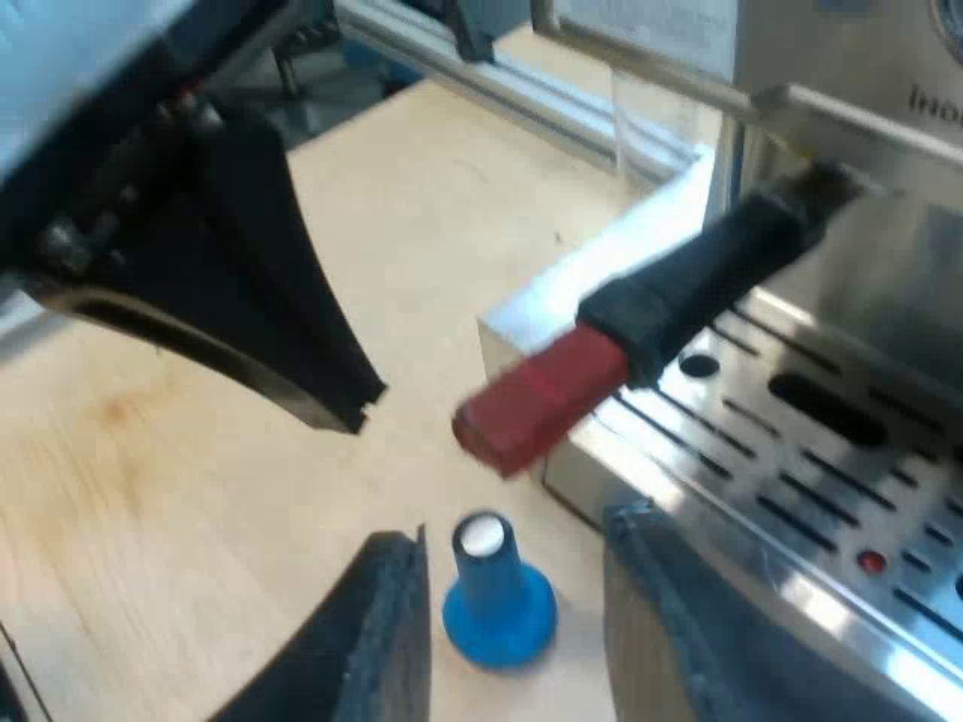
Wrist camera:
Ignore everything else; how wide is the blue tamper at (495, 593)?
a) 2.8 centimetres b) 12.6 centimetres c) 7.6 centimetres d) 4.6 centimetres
d
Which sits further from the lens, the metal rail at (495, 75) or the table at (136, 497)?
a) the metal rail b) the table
a
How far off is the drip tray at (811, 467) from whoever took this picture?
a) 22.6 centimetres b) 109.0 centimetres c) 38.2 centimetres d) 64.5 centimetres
c
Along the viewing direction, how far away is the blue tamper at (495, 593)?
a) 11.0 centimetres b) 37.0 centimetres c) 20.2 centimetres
b
